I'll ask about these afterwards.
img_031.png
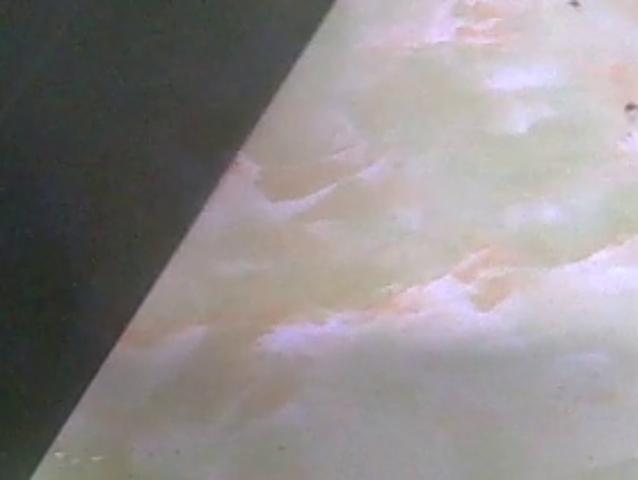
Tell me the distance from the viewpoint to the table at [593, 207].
6.1 in
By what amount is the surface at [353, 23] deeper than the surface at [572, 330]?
0.9 in
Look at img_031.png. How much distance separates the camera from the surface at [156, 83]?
4.6 in
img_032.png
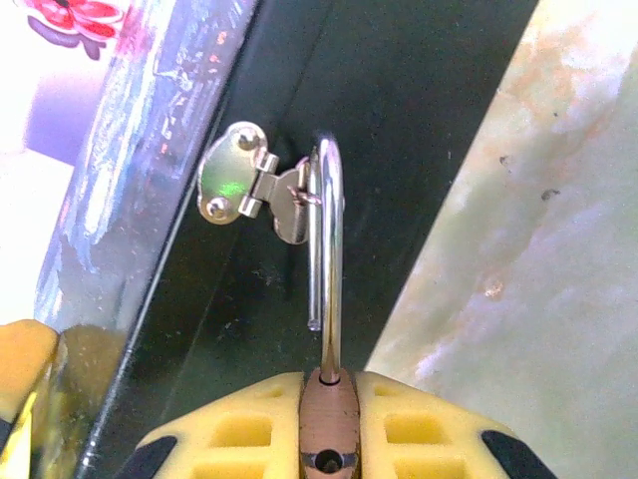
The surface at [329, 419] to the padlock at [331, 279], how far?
1.1 in
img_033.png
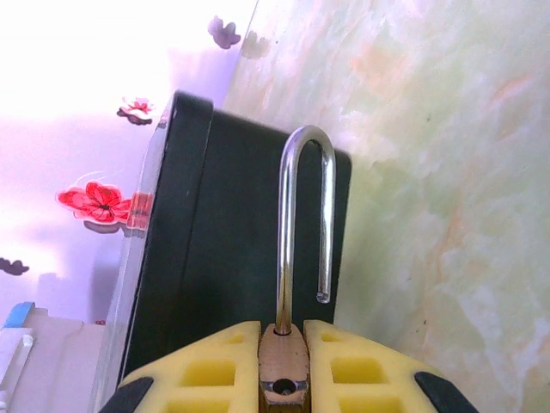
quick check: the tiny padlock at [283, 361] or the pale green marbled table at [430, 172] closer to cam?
the tiny padlock
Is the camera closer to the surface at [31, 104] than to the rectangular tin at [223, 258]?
no
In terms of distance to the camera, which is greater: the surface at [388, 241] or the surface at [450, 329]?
the surface at [388, 241]
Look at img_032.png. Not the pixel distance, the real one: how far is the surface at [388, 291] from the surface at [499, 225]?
1.6 in
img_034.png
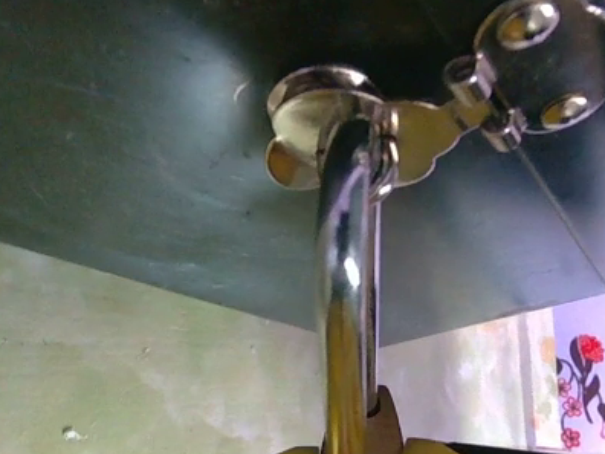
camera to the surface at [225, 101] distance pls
3.0 in
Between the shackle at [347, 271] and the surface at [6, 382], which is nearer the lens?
the shackle at [347, 271]
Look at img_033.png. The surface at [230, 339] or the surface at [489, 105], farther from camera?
the surface at [489, 105]
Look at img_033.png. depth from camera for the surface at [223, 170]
5.3 in
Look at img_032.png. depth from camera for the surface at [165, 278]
3.5 in
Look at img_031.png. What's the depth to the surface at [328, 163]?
6.3 in
